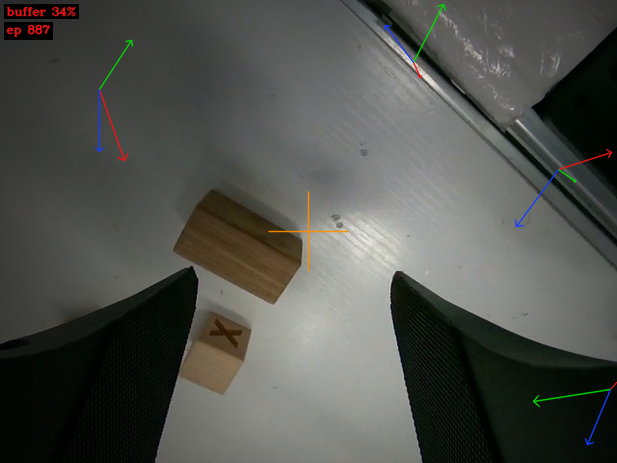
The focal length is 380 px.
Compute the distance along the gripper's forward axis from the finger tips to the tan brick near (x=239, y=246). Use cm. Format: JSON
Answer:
{"estimate_cm": 3.3}
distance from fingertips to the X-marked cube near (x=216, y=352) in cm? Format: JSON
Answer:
{"estimate_cm": 9.1}
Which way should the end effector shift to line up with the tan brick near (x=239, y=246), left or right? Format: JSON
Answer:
{"estimate": "left"}
